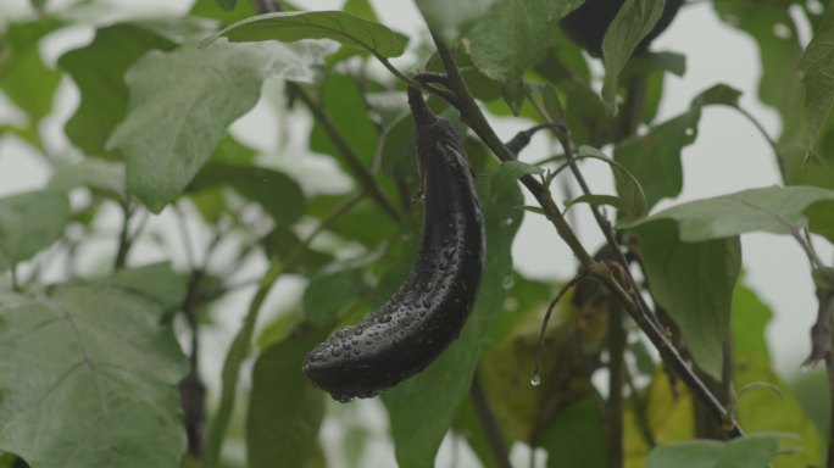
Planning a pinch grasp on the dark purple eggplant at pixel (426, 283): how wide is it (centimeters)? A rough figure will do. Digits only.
3
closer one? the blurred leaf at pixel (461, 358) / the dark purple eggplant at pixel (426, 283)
dark purple eggplant
